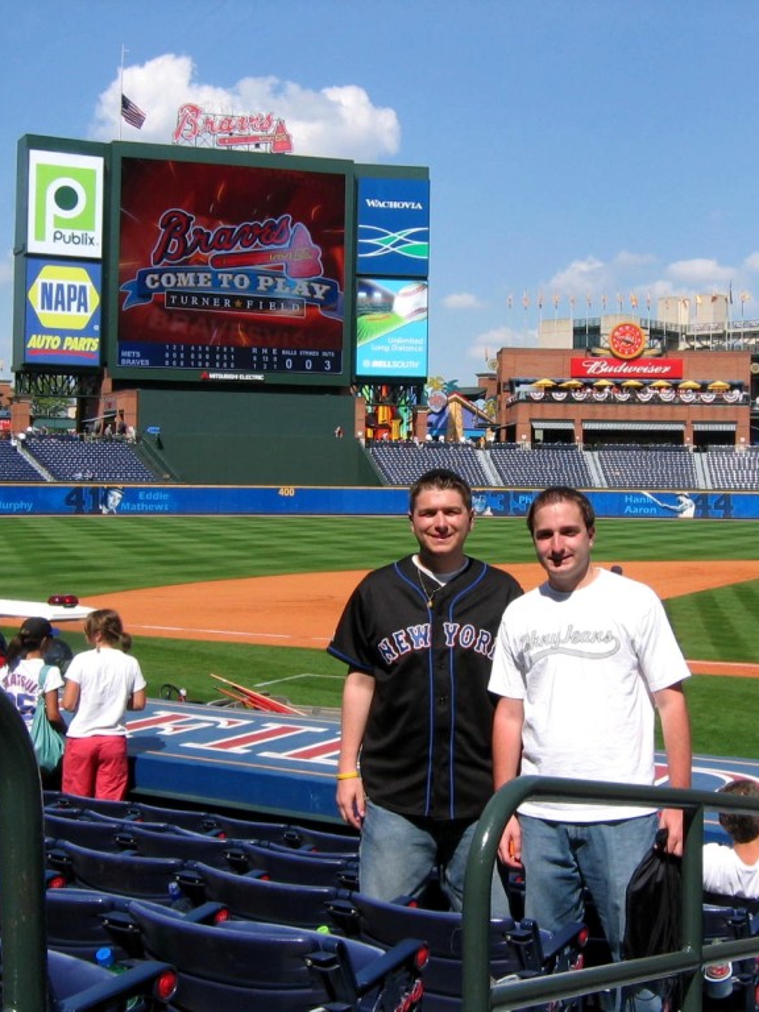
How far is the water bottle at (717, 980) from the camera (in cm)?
405.9
